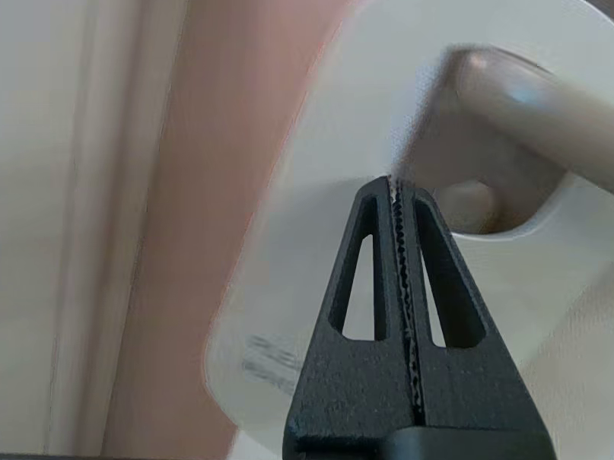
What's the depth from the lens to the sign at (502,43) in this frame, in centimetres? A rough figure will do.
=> 12
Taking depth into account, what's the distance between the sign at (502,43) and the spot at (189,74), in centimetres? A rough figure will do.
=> 44
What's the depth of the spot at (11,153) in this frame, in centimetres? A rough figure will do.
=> 42
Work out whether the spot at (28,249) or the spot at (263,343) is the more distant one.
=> spot at (28,249)
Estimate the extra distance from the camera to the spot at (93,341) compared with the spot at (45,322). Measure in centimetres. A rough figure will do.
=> 10
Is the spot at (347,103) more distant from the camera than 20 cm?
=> No
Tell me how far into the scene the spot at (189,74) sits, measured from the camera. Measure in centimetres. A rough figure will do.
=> 51
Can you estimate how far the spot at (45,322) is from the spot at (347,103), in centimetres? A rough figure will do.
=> 53
